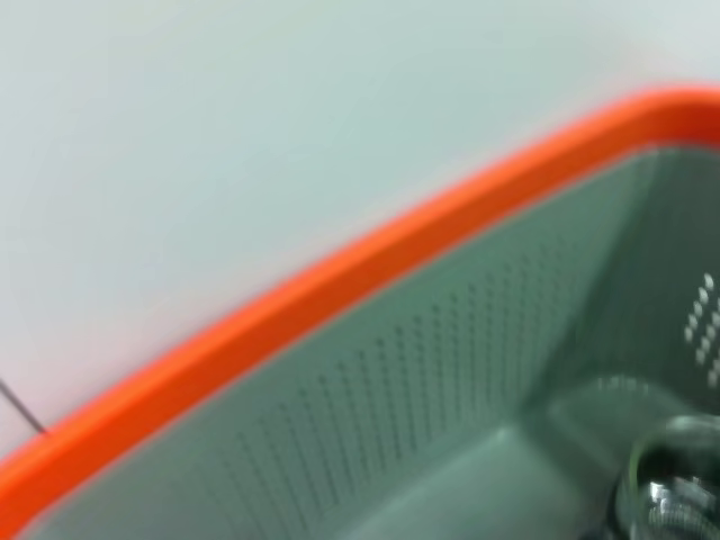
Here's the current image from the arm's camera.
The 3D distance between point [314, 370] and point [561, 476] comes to 20.0 centimeters.
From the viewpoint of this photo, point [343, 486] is 36.1 centimeters away.
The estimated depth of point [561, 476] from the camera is 40.8 centimeters.
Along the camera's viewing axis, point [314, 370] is 28.8 centimeters out.
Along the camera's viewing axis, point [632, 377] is 43.4 centimeters out.
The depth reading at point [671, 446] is 36.0 centimeters.
